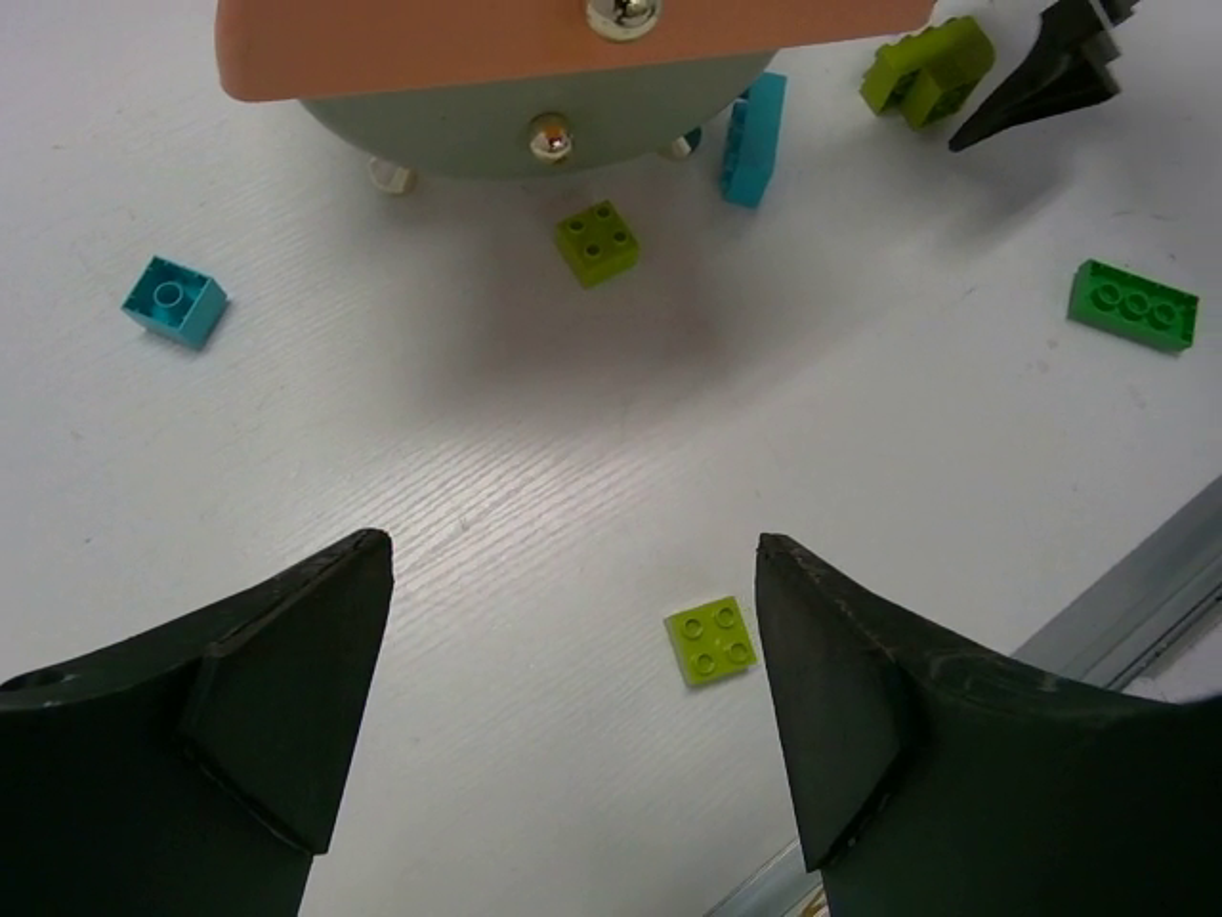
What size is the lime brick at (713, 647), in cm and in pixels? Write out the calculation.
Real size ≈ 3.2 cm
Opposite edges: (699, 606), (723, 677)
Size in pixels = √((723 − 699)² + (677 − 606)²) = 75 px
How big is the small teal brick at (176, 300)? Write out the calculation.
Real size ≈ 3.5 cm
Opposite edges: (159, 335), (192, 270)
Size in pixels = √((192 − 159)² + (335 − 270)²) = 73 px
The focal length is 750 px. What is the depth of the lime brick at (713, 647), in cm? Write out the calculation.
Distance = focal length × real size / size in pixels = 750 × 3.2 / 75 = 32.0 cm
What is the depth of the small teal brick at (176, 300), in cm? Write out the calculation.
Distance = focal length × real size / size in pixels = 750 × 3.5 / 73 = 36.0 cm
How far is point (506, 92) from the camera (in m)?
0.320
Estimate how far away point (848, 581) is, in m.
0.112
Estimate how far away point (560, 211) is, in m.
0.406
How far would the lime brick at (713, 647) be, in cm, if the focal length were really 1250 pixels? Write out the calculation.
Distance = focal length × real size / size in pixels = 1250 × 3.2 / 75 = 53.3 cm
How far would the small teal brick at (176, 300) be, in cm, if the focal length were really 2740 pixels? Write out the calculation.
Distance = focal length × real size / size in pixels = 2740 × 3.5 / 73 = 131.4 cm
